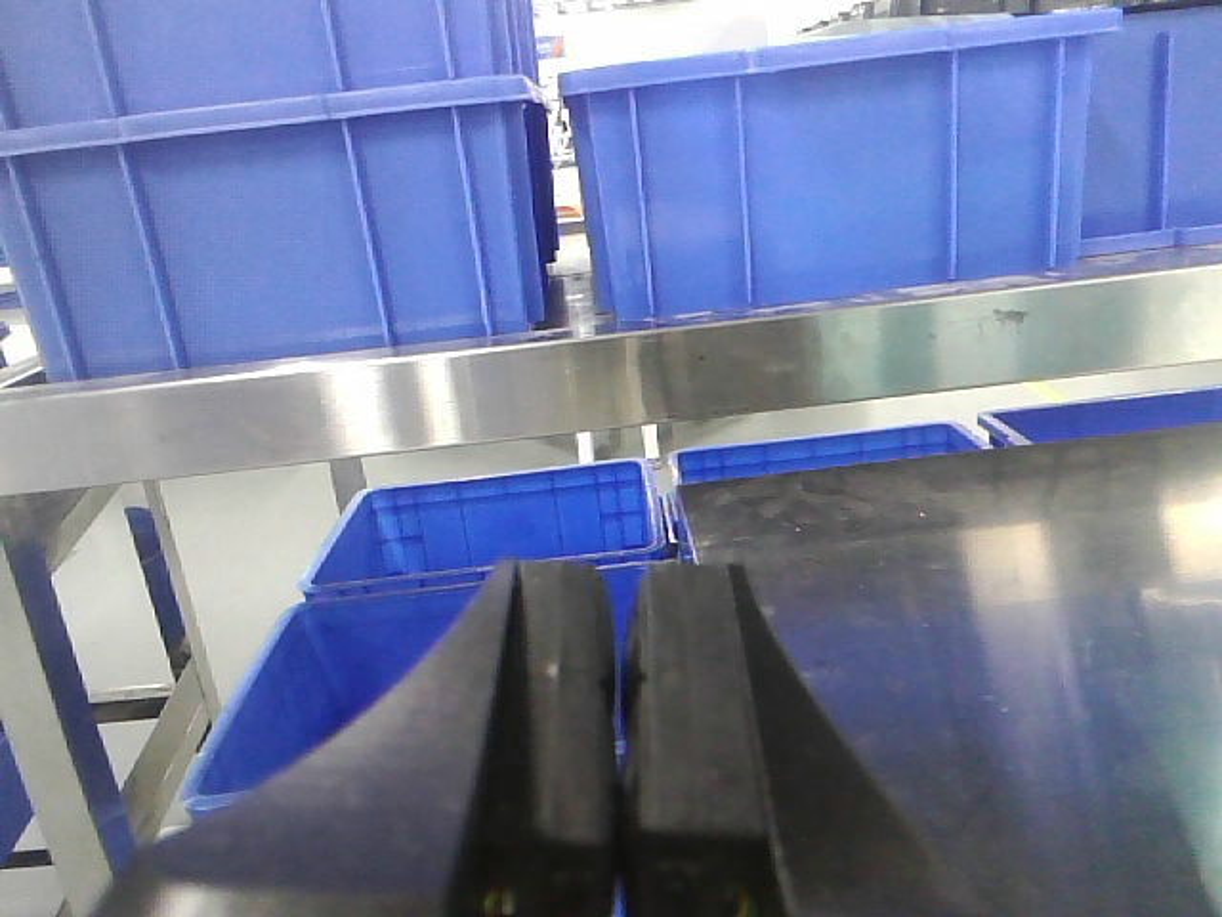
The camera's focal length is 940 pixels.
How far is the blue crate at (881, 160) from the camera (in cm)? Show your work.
Actual size ≈ 32.6 cm
Endpoints: (582, 200), (1084, 133)
Size in pixels = √((1084 − 582)² + (200 − 133)²) = 506 px
Distance from the camera = focal length × actual size / size in pixels = 940 × 32.6 / 506 = 60.6 cm
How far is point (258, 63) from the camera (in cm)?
55.9
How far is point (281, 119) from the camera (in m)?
0.56
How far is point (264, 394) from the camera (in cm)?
56.7
